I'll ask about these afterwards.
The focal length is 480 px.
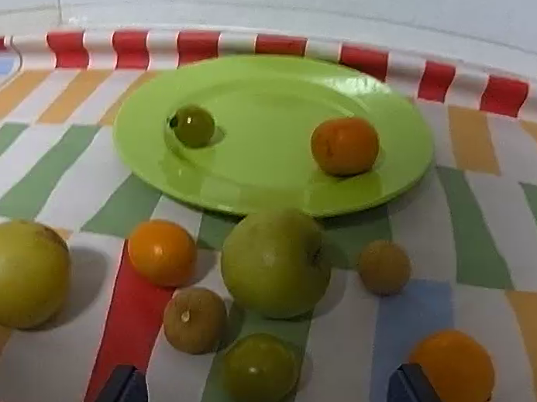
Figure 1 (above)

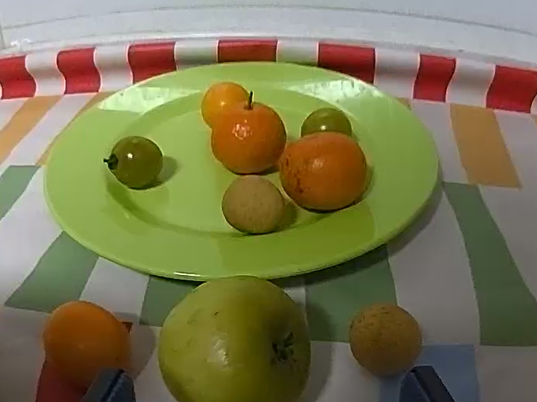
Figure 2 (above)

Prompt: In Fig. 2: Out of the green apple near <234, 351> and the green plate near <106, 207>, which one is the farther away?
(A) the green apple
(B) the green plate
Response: (B) the green plate

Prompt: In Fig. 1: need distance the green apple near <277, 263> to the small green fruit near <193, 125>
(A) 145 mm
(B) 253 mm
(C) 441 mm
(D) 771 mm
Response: (A) 145 mm

